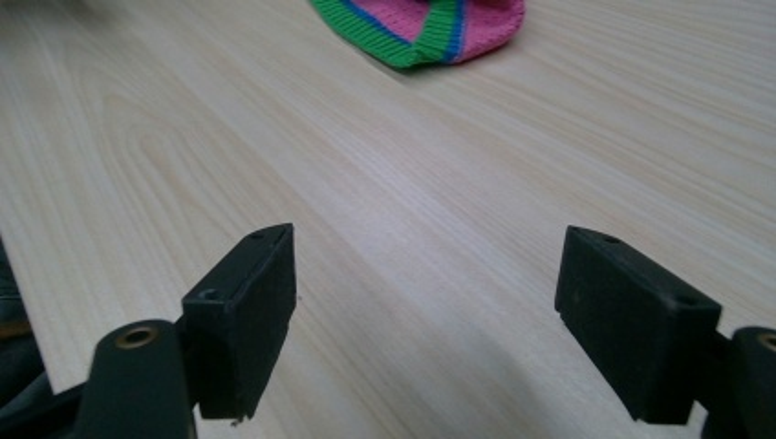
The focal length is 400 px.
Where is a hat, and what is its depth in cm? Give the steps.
Location: (431, 28)
Endpoints: (337, 34), (515, 34)
Size in the image = 515 - 337 = 178 px
Real size ~ 10.3 cm
Distance from the camera = focal length * real size / size in the image = 400 * 10.3 / 178 = 23.1 cm
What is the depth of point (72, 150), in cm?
20.3
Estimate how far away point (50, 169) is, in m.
0.197
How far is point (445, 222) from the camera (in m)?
0.155
